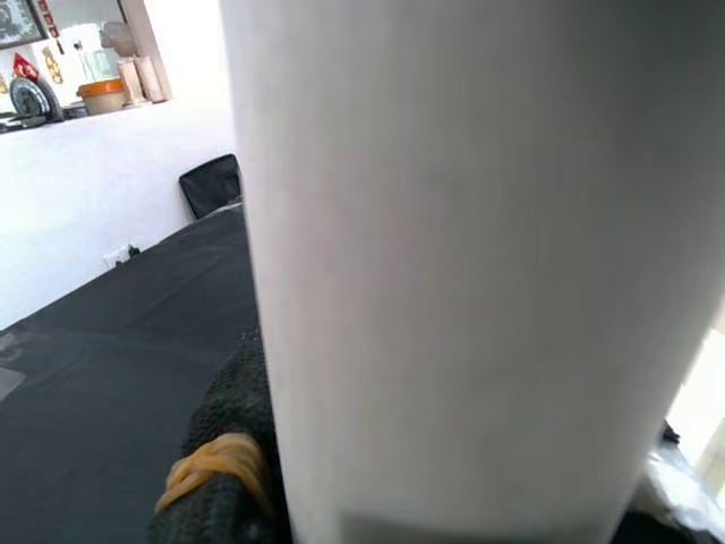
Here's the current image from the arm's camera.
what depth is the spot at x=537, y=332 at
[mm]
It's 47 millimeters away.
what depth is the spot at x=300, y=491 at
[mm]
It's 63 millimeters away.
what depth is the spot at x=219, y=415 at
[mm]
It's 65 millimeters away.
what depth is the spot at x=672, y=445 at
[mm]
It's 67 millimeters away.
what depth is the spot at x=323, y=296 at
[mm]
It's 51 millimeters away.
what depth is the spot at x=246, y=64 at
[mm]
It's 48 millimeters away.
